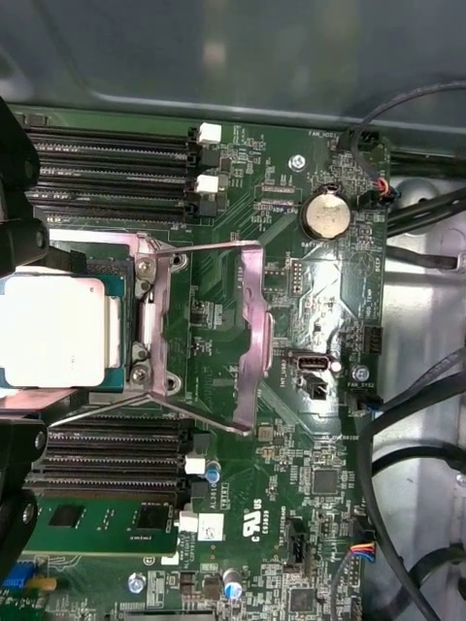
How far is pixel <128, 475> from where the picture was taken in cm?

Its depth is about 16.8 cm.

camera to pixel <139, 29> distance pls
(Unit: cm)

11.8 cm or so.

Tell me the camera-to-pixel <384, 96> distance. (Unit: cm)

Approximately 14.9 cm.

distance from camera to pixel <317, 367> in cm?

Roughly 16.5 cm.

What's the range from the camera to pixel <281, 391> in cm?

Close to 17.7 cm.

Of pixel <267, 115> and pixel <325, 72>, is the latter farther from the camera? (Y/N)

N.

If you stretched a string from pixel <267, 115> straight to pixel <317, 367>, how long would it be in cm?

approx 11.2 cm

